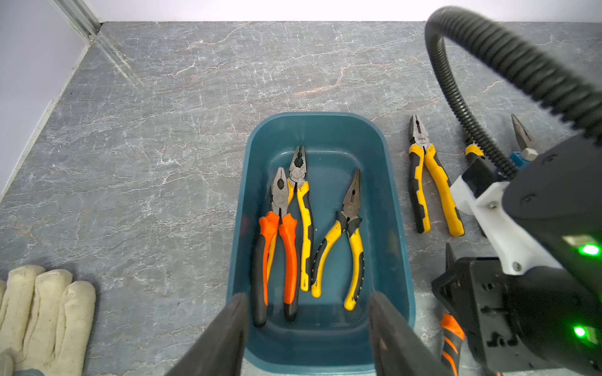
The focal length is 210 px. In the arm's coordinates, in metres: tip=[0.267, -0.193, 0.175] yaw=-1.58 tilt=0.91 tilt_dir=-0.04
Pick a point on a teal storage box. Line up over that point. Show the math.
Teal storage box: pixel (396, 260)
Going straight down, the gripper lands at: (299, 297)
Error right in the image: about 0.096 m
Error up in the image: about 0.032 m
Image right, in the arm's axes = (cos(yaw), sin(yaw)) = (cos(-1.58), sin(-1.58)) = (-0.009, -1.000)
Image up, in the arm's axes = (-sin(yaw), cos(yaw)) = (1.000, -0.009)
Move = error right * image right + error up * image up = 0.096 * (-0.009, -1.000) + 0.032 * (1.000, -0.009) = (0.031, -0.096) m
New position = tip + move = (0.267, -0.193) + (0.031, -0.096) = (0.298, -0.289) m
Length of the move = sqrt(0.031^2 + (-0.096)^2) = 0.101 m
Lined up to begin with (within 0.02 m)? 0.101 >= 0.02, so no
